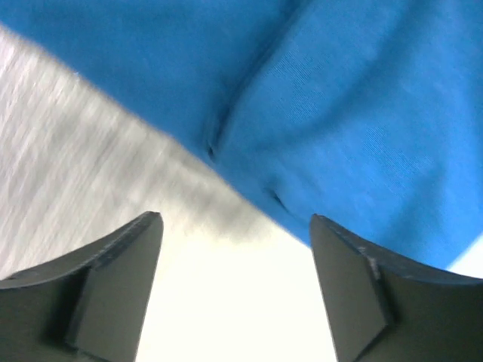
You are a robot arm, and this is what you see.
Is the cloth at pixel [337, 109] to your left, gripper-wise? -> No
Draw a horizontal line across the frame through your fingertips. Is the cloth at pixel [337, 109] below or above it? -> Above
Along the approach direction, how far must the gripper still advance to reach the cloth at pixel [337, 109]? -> Approximately 4.7 cm
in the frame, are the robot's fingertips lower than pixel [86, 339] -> No
